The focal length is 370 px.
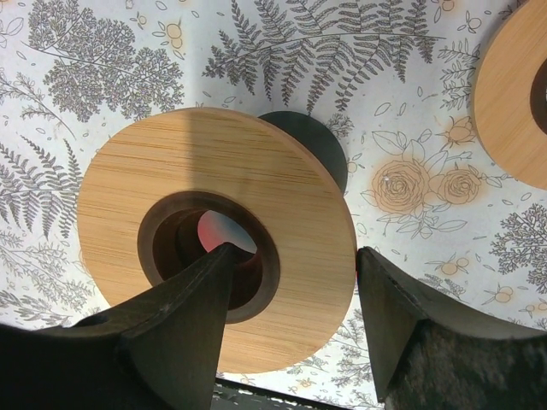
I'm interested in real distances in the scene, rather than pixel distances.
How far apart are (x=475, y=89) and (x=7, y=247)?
444 millimetres

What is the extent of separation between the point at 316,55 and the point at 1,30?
9.82 inches

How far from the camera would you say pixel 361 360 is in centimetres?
33.1

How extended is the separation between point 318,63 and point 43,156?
0.834 feet

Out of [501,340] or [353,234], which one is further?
[353,234]

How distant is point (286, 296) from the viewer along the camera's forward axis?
14.9 centimetres

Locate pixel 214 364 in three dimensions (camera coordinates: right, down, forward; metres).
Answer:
(-0.019, 0.052, 0.120)

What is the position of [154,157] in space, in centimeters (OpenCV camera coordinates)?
(-4.4, -1.8, 14.0)

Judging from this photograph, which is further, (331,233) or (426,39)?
(426,39)

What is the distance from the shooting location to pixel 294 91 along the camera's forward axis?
0.260m

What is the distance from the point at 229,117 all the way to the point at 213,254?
48 mm

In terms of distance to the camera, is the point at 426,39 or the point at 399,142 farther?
the point at 399,142

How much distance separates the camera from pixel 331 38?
0.791ft

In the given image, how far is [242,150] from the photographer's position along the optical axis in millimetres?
131

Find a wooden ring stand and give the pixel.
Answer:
(212, 231)

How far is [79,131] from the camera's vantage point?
0.317 m

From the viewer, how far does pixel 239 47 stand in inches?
10.16

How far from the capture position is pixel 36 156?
1.108 feet
